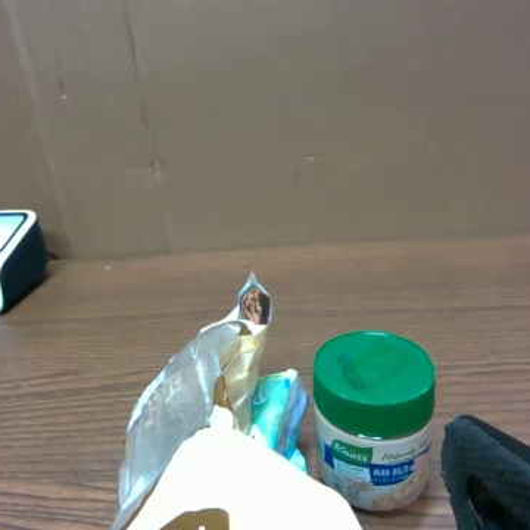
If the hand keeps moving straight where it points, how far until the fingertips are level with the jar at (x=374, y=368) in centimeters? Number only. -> 14.3
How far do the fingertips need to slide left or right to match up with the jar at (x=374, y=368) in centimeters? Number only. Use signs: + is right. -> +8.7
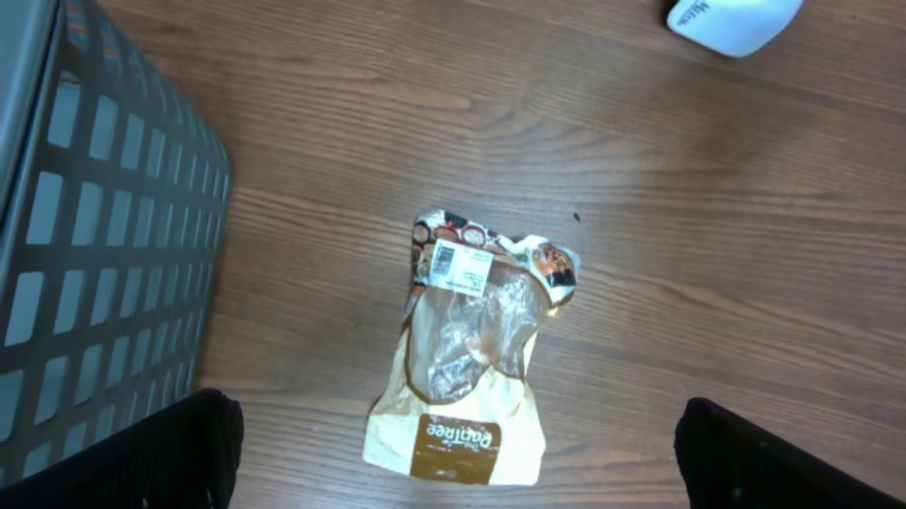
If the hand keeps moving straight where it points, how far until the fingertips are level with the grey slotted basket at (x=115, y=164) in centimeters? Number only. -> 13.1
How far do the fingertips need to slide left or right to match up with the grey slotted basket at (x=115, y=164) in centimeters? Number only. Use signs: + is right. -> -15.3
